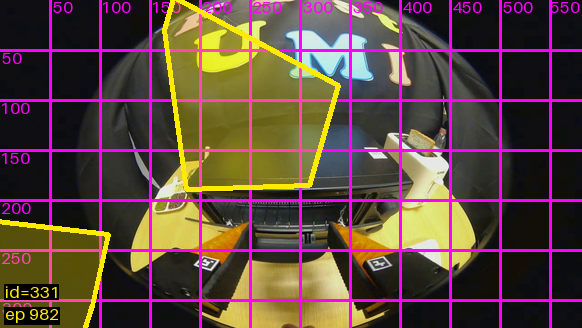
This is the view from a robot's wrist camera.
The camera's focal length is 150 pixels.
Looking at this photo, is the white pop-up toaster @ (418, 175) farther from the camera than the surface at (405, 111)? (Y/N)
N.

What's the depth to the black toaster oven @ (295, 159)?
0.204 m.

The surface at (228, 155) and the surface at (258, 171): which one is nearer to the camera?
The surface at (258, 171).

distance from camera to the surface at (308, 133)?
0.286 m.

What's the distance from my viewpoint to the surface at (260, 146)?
0.240 m.

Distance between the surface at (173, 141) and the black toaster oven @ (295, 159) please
0.649 m.

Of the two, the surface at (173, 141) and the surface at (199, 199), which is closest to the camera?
The surface at (199, 199).

